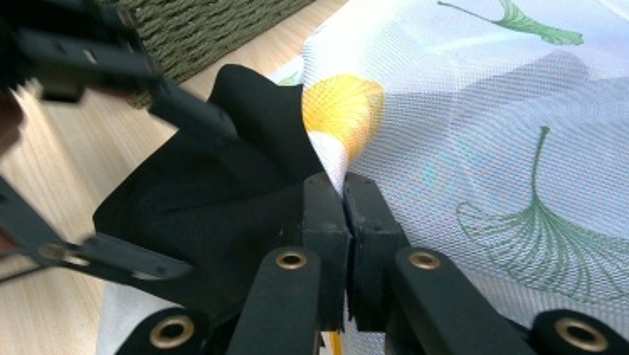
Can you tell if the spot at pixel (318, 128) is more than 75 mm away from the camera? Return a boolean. True
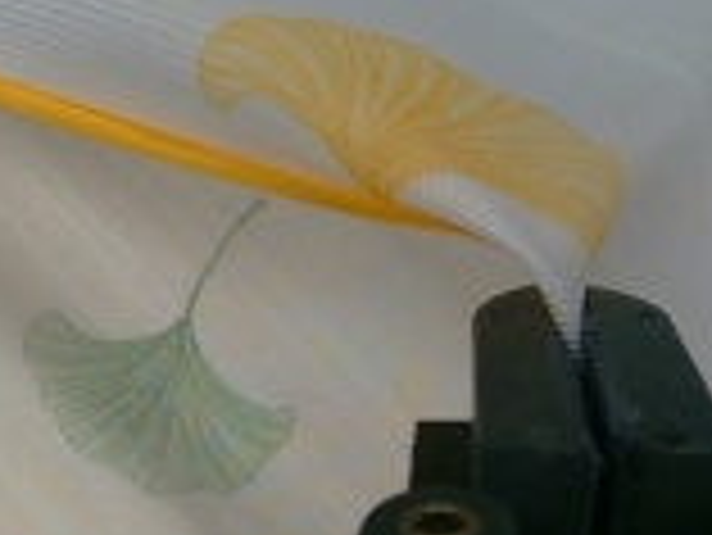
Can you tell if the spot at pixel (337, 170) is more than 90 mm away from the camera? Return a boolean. True
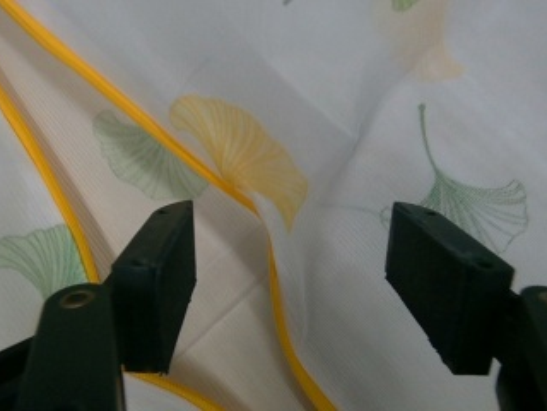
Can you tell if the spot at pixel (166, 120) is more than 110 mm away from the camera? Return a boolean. True
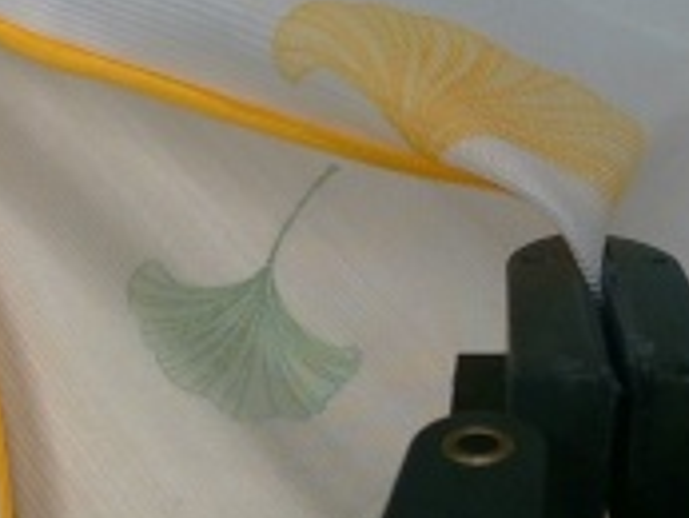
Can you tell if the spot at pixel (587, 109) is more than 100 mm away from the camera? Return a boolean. True
